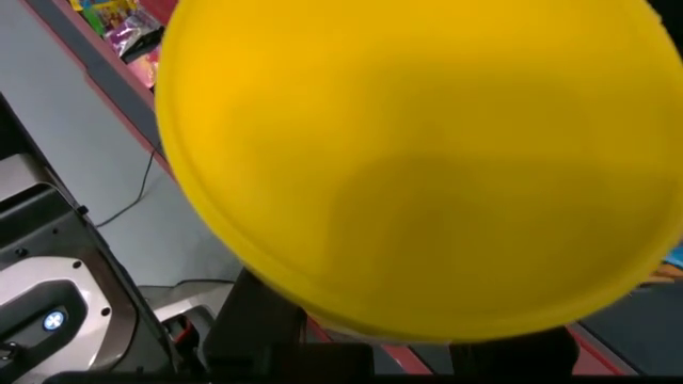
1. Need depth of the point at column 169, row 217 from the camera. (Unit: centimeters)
Around 121.0 cm.
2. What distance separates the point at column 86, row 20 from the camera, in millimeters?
Approximately 913 mm.
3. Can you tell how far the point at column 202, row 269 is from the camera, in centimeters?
Depth: 115.5 cm.
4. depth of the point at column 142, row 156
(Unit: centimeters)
Its depth is about 125.8 cm.
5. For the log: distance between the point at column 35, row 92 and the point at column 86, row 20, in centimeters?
The distance is about 67.6 cm.
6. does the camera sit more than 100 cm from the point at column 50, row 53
Yes.
